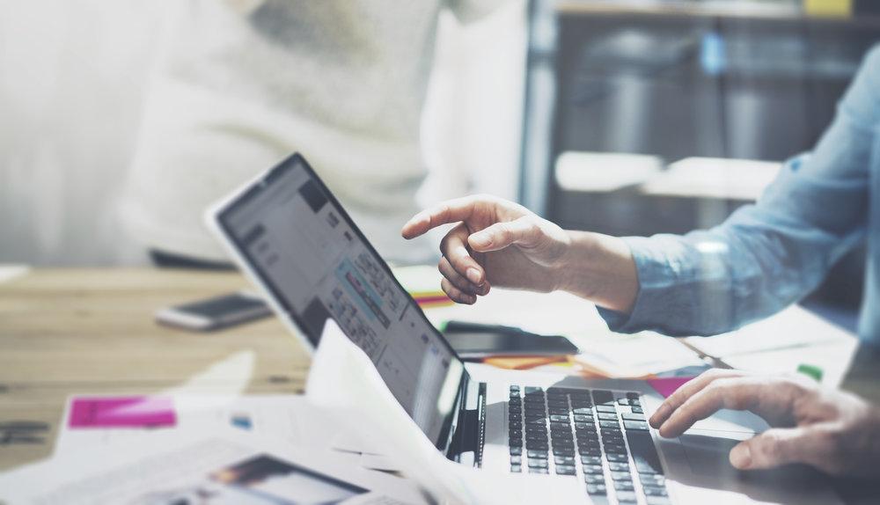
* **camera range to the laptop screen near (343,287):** 76 cm.
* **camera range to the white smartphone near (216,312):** 136 cm.
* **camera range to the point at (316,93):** 138 cm.
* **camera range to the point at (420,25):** 101 cm.
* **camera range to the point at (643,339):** 79 cm.
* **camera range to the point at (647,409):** 77 cm.
